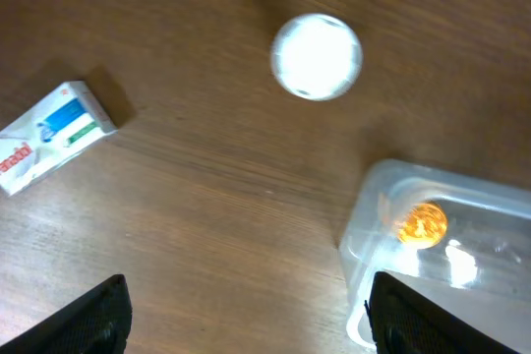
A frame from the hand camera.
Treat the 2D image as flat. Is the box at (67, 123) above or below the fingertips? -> Above
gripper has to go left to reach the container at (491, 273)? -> No
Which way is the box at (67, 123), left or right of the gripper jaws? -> Left
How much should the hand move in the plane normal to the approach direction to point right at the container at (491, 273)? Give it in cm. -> Right: 24.1 centimetres, then down: 15.5 centimetres
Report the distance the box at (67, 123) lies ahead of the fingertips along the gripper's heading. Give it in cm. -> Approx. 18.9 centimetres
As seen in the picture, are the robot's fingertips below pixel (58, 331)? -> No
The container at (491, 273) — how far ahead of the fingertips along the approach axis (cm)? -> Approx. 17.3 centimetres
